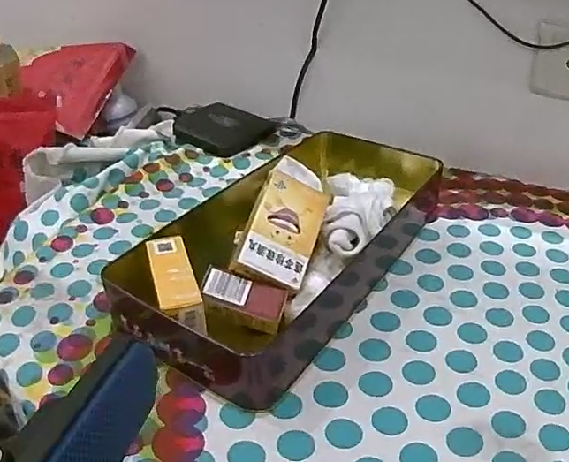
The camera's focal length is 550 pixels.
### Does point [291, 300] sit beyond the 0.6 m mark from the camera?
no

